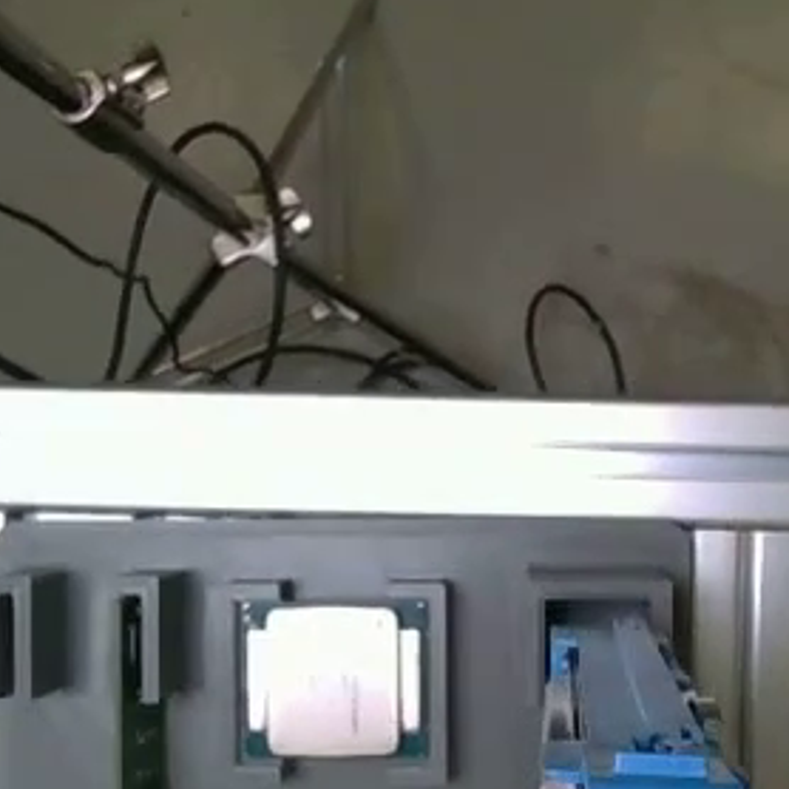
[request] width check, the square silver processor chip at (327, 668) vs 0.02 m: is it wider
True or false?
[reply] True.
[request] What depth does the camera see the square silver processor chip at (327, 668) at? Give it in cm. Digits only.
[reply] 31.5
